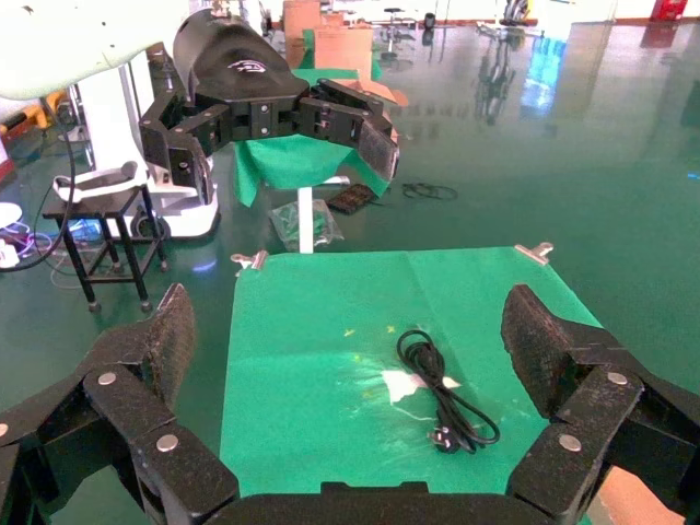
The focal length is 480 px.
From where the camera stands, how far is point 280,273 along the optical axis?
2.729 ft

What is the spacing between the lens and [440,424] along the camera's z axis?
1.938 feet

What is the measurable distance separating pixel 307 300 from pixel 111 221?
124.1 centimetres

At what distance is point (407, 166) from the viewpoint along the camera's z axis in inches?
107.26

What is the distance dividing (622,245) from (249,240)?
61.33 inches

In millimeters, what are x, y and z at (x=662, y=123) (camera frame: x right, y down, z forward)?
(2142, -961, 3437)

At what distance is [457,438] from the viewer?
22.49 inches

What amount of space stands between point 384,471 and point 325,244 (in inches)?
59.59

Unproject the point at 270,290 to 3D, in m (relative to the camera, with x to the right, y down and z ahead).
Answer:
(-0.134, 0.047, 0.790)

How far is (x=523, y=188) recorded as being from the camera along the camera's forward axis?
8.288 feet

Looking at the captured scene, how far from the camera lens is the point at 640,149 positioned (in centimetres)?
301.4

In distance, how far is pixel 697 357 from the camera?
152.3 cm

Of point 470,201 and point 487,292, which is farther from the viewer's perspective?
point 470,201

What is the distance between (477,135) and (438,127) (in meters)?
0.264

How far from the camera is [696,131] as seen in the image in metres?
3.281

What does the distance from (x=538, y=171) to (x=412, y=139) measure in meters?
0.784

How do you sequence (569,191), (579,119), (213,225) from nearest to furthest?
(213,225) → (569,191) → (579,119)

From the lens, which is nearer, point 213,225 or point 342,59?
point 213,225

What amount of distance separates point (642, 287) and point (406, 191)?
3.650ft

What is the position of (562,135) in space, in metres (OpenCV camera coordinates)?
(1.364, -0.822, 3.181)

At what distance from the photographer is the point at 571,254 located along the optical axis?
2.013 m

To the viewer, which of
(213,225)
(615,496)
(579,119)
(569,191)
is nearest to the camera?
(615,496)
